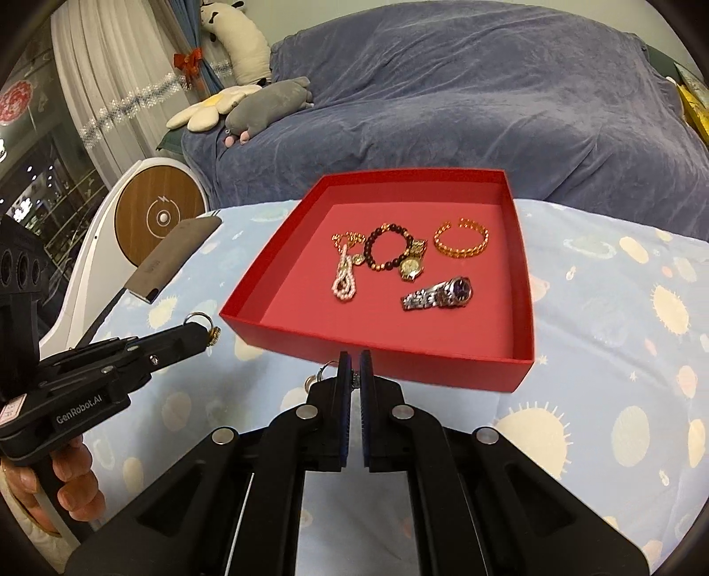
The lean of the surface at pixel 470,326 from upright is 89 deg.
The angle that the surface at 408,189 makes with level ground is 86 deg.
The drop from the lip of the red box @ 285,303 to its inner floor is 46 millimeters.
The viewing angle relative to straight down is 44 deg.
